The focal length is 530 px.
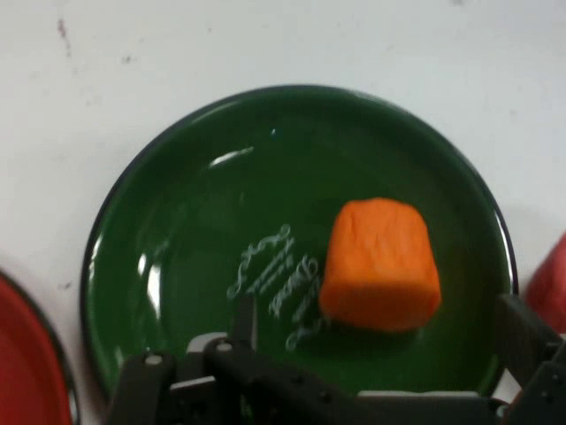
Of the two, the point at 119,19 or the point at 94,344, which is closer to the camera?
the point at 94,344

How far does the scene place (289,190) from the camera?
32.2 cm

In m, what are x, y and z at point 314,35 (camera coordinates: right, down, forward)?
(0.022, -0.124, 0.380)

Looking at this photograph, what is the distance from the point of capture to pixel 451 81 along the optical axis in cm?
35.7

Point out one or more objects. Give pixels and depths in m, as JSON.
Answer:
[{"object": "chunk", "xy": [380, 264], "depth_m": 0.240}]

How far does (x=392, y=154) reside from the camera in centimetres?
31.6

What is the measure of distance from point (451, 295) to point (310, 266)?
3.02 inches

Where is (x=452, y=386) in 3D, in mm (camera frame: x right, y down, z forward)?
(81, 84, 260)

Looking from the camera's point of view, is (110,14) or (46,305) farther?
(110,14)

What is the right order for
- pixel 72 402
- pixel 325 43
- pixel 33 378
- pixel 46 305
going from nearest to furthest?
pixel 72 402, pixel 33 378, pixel 46 305, pixel 325 43

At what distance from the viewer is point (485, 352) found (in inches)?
10.16

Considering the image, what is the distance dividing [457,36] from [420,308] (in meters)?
0.21

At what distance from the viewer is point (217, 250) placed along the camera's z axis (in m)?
0.31

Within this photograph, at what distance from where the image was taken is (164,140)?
0.31 metres

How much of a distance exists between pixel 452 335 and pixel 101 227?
0.628 feet

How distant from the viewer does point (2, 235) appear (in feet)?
1.07

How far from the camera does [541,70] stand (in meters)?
0.36

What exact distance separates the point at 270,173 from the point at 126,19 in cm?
17.3
